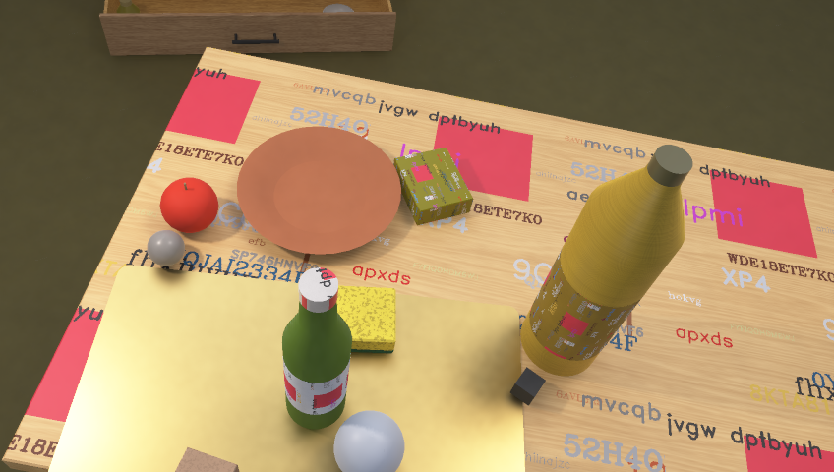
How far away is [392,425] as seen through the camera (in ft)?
2.17

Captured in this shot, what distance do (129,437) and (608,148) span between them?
69.7cm

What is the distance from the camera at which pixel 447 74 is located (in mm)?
2066

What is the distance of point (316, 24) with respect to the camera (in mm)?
1950

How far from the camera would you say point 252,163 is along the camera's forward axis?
865 mm

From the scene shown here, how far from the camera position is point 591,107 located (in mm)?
2062

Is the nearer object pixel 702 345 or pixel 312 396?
pixel 312 396

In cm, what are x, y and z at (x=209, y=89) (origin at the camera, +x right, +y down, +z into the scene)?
(-27.9, -19.7, 95.4)

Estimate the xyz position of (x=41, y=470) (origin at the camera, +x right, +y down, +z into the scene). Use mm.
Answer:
(-352, 220, 664)

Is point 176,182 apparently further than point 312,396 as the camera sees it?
Yes

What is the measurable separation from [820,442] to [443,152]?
0.54m

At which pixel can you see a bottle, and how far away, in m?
(608,264), 0.603 m

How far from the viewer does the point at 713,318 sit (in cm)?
84.4

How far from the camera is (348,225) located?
0.85 m

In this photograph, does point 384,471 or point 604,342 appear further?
point 604,342

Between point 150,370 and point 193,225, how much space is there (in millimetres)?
165

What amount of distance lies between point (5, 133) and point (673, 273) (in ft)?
5.30

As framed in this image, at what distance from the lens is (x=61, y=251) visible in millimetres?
1576
